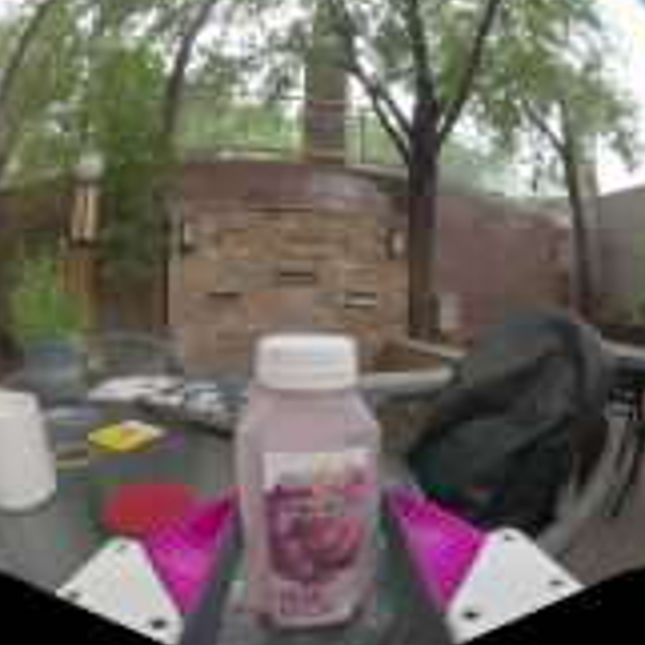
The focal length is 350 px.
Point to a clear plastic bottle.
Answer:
(306,490)

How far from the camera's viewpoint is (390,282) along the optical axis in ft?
11.866

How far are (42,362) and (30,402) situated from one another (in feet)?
1.118

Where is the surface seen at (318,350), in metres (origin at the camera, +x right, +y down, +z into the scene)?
(-0.002, 0.011, 0.141)

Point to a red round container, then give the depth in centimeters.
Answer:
(150, 510), 24.3 centimeters

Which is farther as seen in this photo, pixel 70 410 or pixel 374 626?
pixel 70 410

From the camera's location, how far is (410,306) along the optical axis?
3694 mm

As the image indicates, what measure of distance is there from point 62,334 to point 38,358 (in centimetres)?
6.9

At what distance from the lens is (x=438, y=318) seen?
3715mm

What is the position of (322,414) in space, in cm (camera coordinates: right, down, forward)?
(0.0, 3.6, 13.6)

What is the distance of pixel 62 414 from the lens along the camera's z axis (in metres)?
0.444

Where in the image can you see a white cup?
(14, 450)

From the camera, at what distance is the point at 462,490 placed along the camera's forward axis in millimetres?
388

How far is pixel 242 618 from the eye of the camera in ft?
0.458

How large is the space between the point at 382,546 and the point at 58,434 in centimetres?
44.2

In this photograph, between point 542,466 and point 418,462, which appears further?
point 418,462

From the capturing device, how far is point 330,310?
3.460 m

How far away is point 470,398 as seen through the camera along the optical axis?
49.4 centimetres

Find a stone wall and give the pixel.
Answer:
(286, 262)

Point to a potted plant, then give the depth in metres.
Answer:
[46,310], 0.507 metres

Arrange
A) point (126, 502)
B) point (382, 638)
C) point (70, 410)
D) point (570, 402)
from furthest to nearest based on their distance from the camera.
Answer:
point (70, 410) > point (570, 402) > point (126, 502) > point (382, 638)

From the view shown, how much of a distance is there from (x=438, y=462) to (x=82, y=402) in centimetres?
62.5
